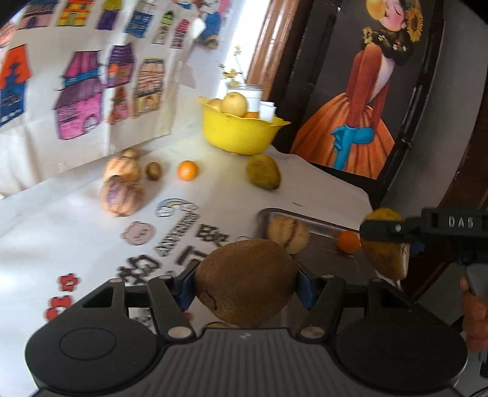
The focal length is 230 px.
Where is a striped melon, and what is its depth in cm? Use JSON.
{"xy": [288, 233], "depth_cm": 24.3}
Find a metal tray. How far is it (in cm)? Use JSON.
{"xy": [321, 224], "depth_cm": 32.0}
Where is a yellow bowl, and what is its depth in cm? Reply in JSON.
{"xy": [241, 134], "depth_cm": 43.8}
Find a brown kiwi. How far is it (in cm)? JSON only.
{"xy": [245, 279], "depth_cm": 11.2}
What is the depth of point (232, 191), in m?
0.357
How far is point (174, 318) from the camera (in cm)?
6.6
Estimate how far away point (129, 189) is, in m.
0.220
